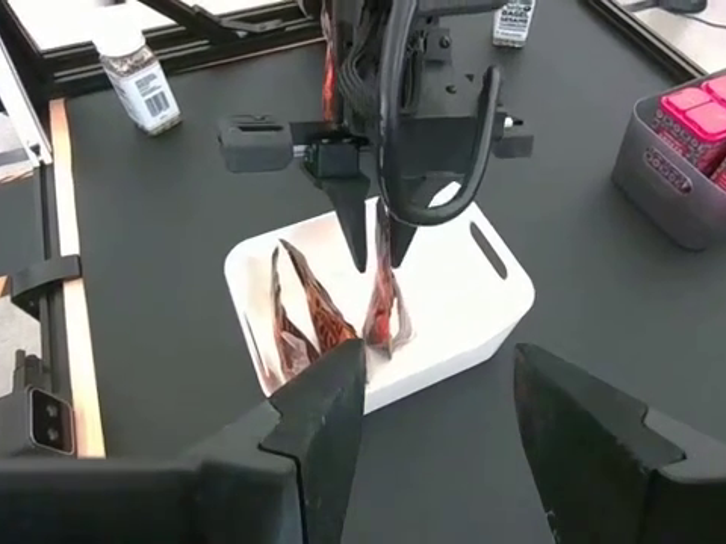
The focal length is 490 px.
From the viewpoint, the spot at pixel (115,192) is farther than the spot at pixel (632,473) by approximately 45 cm.
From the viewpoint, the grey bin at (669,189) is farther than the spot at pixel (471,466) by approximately 8 cm.
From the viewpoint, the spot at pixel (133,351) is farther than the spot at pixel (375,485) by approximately 7 cm.
